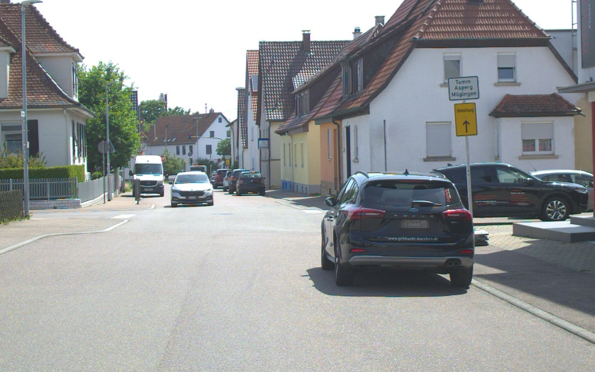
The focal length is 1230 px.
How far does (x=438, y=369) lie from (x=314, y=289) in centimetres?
630

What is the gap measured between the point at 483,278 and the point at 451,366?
764 cm

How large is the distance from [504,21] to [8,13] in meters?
23.6

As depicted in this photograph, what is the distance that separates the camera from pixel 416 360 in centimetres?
1004

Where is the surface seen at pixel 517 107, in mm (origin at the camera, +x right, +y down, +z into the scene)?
(8306, -2937, 46415)

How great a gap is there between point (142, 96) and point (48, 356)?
6819 cm

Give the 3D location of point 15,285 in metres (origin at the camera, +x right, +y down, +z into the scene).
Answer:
(-3.84, 1.35, 16.71)

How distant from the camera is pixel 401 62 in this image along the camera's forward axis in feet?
162

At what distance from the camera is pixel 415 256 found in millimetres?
15252

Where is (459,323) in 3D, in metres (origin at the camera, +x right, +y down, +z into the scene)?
(1.65, 1.39, 12.52)

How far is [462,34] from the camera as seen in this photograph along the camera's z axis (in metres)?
46.8

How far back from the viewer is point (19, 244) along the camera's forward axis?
24988 mm

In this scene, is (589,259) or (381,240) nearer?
(381,240)

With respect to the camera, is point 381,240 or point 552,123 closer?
point 381,240

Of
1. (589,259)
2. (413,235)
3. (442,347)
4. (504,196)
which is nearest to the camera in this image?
(442,347)

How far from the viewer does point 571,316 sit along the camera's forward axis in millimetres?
12829

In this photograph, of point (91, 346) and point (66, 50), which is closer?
point (91, 346)

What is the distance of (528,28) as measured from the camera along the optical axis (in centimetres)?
4706

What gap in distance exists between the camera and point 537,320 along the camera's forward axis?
1284cm

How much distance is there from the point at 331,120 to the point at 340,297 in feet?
146

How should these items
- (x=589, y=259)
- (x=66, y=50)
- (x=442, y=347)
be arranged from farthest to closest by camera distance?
(x=66, y=50)
(x=589, y=259)
(x=442, y=347)

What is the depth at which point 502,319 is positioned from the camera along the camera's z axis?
12.8 meters

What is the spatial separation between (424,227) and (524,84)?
108 feet
